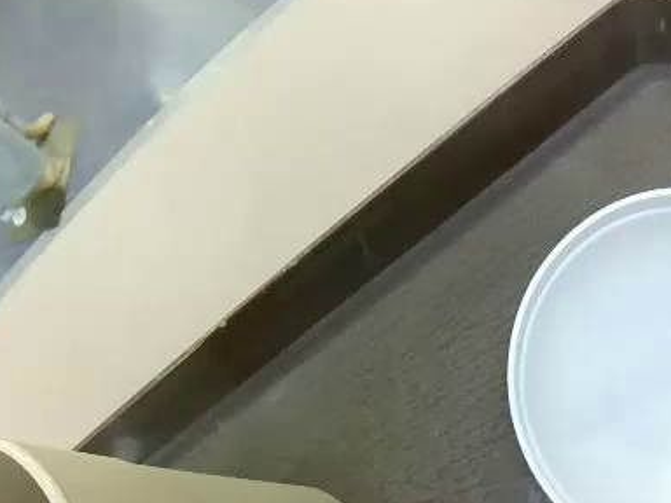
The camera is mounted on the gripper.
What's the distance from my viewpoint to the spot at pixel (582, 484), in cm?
Close to 17.2 centimeters.
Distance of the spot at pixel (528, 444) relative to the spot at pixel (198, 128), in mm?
About 244 millimeters, straight-line.
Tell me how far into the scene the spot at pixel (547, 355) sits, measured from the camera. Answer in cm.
It's roughly 18.6 centimeters from the lens.
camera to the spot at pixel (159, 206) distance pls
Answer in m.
Somewhere near 0.331 meters.
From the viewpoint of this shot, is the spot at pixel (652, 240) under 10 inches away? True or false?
True
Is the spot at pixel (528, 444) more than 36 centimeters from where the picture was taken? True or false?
False
